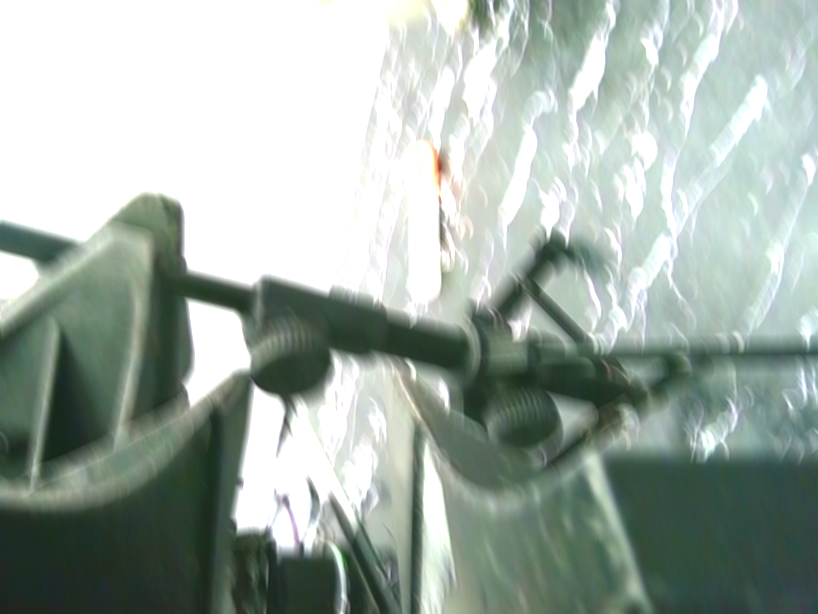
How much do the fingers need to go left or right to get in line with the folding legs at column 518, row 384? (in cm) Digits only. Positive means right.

5.9

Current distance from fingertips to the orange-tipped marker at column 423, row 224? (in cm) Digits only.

28.8

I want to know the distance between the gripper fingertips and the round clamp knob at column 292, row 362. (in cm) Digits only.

1.6

